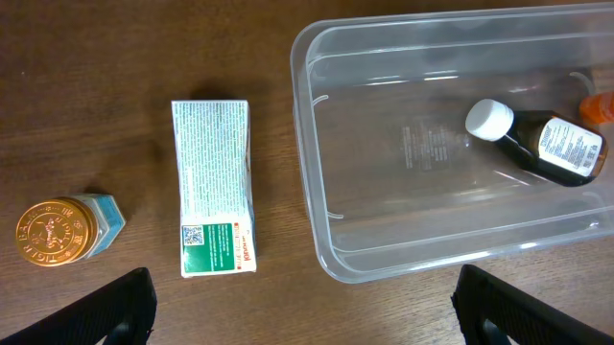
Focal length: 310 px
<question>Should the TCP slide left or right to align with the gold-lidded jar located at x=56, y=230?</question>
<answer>left</answer>
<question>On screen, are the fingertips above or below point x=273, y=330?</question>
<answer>above</answer>
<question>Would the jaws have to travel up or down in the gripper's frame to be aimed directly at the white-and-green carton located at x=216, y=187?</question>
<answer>down</answer>
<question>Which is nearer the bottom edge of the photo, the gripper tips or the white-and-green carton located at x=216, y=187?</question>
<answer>the gripper tips</answer>
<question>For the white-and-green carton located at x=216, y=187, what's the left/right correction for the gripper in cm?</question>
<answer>6.1 left</answer>
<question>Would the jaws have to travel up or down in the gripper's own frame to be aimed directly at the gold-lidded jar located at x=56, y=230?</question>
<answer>down</answer>
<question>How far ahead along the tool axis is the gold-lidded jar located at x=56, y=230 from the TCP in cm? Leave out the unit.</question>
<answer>7.2</answer>
